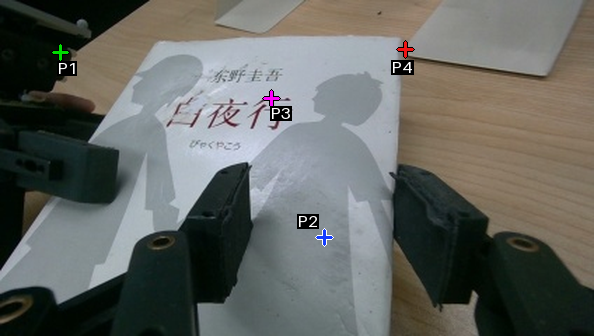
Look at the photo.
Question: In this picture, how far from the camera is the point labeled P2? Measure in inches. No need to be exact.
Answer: 4 inches

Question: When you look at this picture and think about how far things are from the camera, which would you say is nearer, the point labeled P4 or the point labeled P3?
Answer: the point labeled P3

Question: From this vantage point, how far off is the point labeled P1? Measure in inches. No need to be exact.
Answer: 8 inches

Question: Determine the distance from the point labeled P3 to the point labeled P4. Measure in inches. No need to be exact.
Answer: 4 inches

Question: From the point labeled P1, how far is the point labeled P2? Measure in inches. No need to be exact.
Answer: 9 inches

